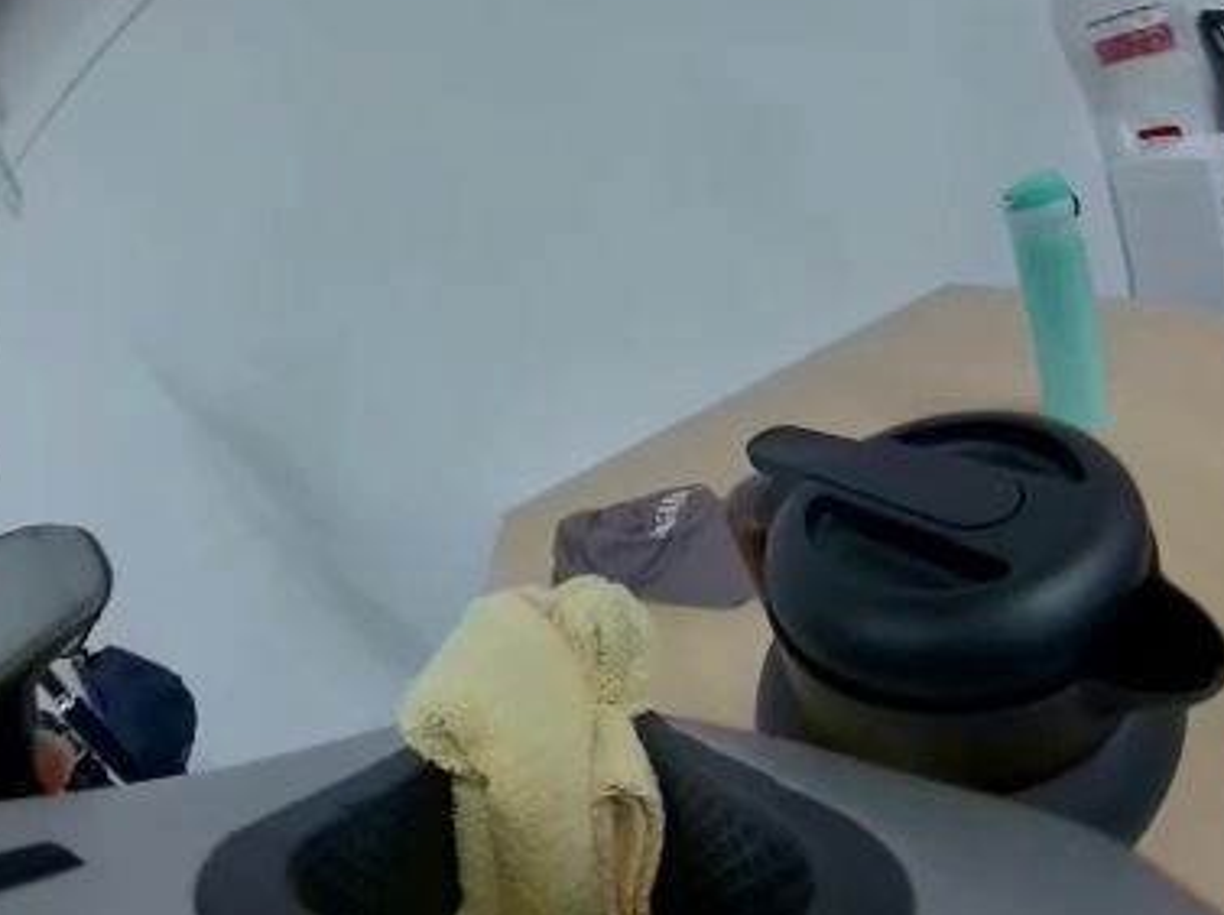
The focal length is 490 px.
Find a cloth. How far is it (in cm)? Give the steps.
Pixel: (663, 546)
Opposite edges: (652, 494), (652, 598)
Size in the image = 598 - 494 = 104 px
Actual size ≈ 10.7 cm
Distance from the camera = focal length * actual size / size in the image = 490 * 10.7 / 104 = 50.4 cm
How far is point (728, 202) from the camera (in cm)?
80.0
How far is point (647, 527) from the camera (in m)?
0.493
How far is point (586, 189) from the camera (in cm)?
80.7
